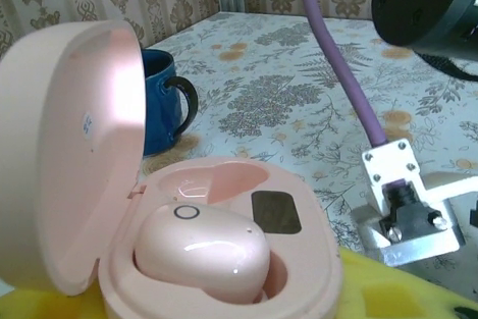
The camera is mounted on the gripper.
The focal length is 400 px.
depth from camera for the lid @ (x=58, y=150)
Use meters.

0.064 m

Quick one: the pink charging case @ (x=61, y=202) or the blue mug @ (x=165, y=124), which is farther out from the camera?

the blue mug

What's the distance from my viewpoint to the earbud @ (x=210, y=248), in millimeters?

57 mm

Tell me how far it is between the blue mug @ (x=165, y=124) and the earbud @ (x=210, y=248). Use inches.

13.4 in

